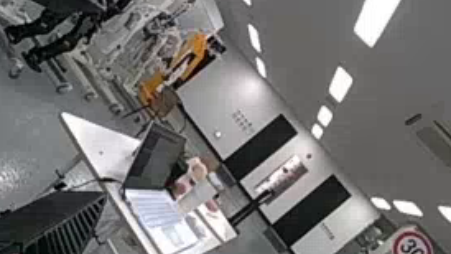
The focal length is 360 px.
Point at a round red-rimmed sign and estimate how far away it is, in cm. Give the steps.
Pixel: (412, 249)
Endpoints: (394, 251), (432, 251)
Apparent size = 432 − 394 = 38 px
Physical size ≈ 44.2 cm
Depth = focal length × physical size / apparent size = 360 × 44.2 / 38 = 418.7 cm
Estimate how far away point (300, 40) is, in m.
5.515
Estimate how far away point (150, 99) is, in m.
6.603
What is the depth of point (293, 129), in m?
9.326
